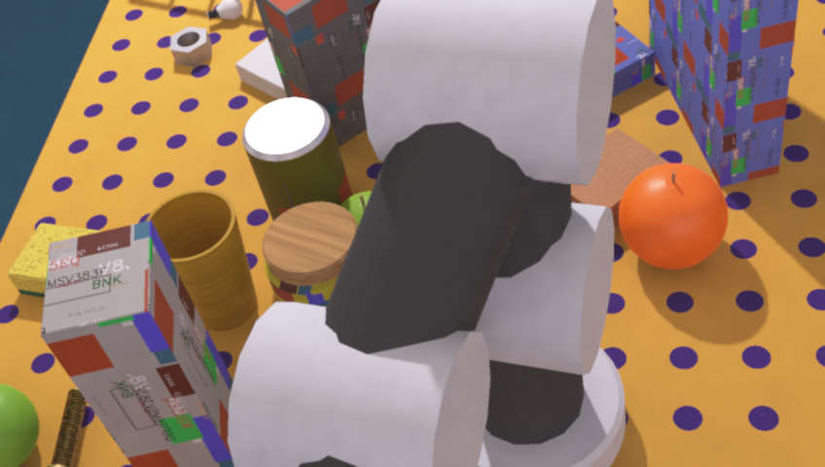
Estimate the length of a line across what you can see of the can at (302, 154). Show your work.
Physical size ≈ 7.2 cm
Endpoints: (253, 170), (337, 144)
Apparent size = √((337 − 253)² + (170 − 144)²) = 88 px
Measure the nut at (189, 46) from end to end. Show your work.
Physical size ≈ 4.1 cm
Endpoints: (172, 54), (209, 39)
Apparent size = √((209 − 172)² + (54 − 39)²) = 40 px
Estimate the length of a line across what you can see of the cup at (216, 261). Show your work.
Physical size ≈ 11.8 cm
Endpoints: (178, 194), (248, 318)
Apparent size = √((248 − 178)² + (318 − 194)²) = 142 px
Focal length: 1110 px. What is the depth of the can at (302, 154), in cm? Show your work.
Distance from the camera = focal length × physical size ÷ apparent size = 1110 × 7.2 ÷ 88 = 90.8 cm
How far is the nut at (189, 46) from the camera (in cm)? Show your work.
Distance from the camera = focal length × physical size ÷ apparent size = 1110 × 4.1 ÷ 40 = 113.8 cm
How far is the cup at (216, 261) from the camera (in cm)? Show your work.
Distance from the camera = focal length × physical size ÷ apparent size = 1110 × 11.8 ÷ 142 = 92.2 cm
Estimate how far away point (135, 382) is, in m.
0.708
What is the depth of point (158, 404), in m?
0.728
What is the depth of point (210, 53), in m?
1.160
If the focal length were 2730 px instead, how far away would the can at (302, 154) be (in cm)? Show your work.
Distance from the camera = focal length × physical size ÷ apparent size = 2730 × 7.2 ÷ 88 = 223.4 cm
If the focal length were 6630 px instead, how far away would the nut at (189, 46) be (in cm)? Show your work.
Distance from the camera = focal length × physical size ÷ apparent size = 6630 × 4.1 ÷ 40 = 679.6 cm
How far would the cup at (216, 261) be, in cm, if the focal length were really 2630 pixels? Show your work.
Distance from the camera = focal length × physical size ÷ apparent size = 2630 × 11.8 ÷ 142 = 218.5 cm
